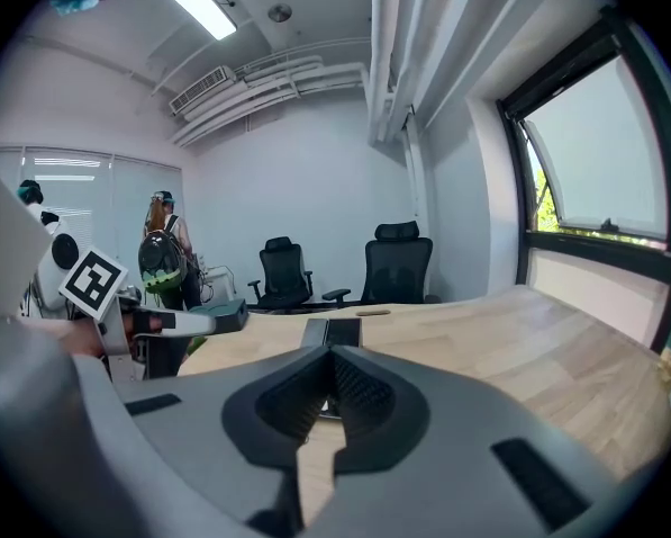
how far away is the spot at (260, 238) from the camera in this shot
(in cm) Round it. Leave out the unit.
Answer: 202
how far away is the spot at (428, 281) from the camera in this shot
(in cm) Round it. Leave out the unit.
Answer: 158
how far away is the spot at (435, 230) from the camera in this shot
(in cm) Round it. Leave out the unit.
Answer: 152
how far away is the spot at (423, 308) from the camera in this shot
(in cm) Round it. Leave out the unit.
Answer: 52
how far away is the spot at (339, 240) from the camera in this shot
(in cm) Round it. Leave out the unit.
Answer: 192
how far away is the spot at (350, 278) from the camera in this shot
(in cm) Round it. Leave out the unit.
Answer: 201
